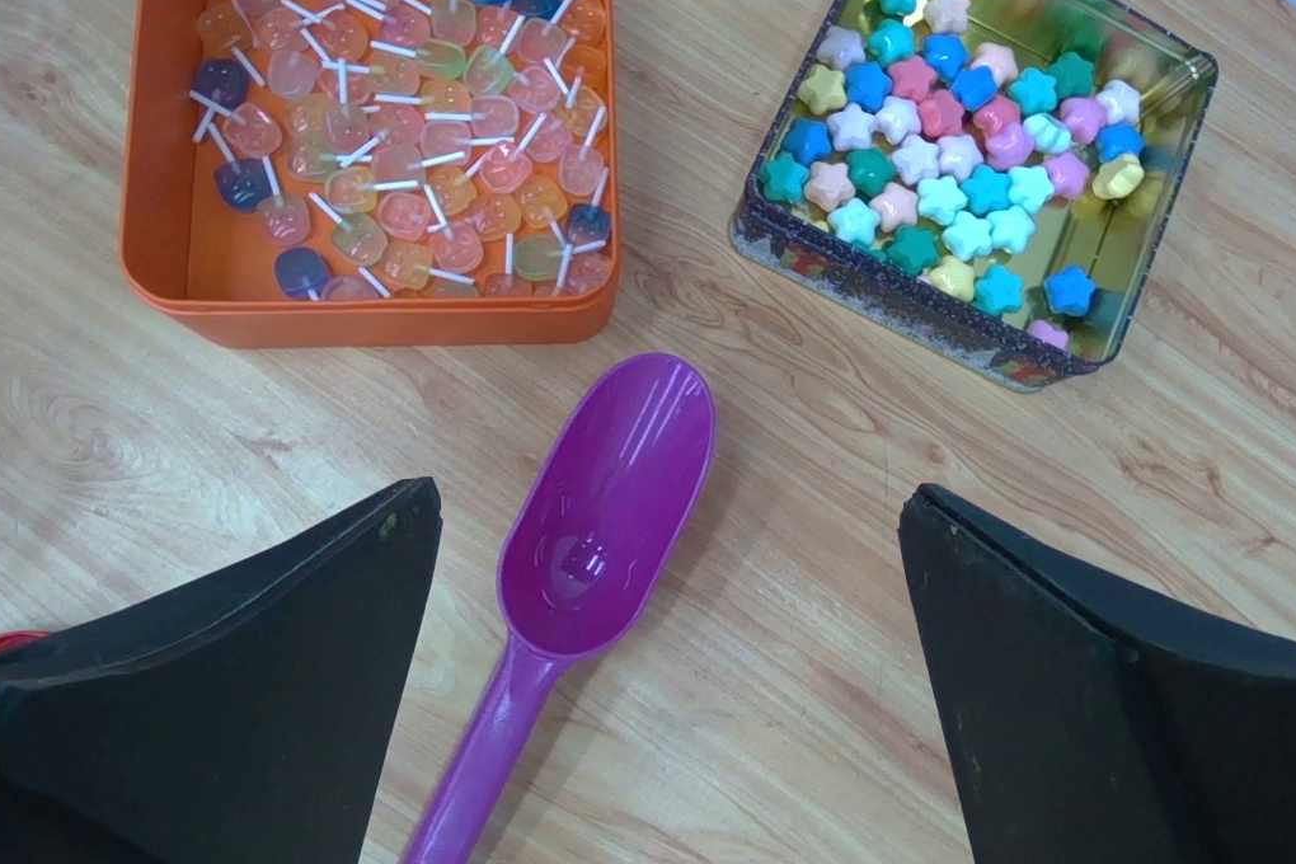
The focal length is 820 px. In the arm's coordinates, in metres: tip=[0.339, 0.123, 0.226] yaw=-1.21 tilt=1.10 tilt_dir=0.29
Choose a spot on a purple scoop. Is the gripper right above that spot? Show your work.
Purple scoop: at (601, 502)
Spot straight below the gripper: (603, 545)
Offset right in the image ~ -0.001 m
Offset up in the image ~ 0.017 m
Image right, in the arm's axes = (cos(yaw), sin(yaw)) = (cos(-1.21), sin(-1.21)) = (0.353, -0.936)
Image up, in the arm's axes = (-sin(yaw), cos(yaw)) = (0.936, 0.353)
Move = offset right * image right + offset up * image up = -0.001 * (0.353, -0.936) + 0.017 * (0.936, 0.353) = (0.016, 0.007) m
Goal = tip + move = (0.339, 0.123) + (0.016, 0.007) = (0.355, 0.130) m
Distance to move = sqrt(0.016**2 + 0.007**2) = 0.017 m
Lined up (within 0.02 m)? 0.017 < 0.02, so yes
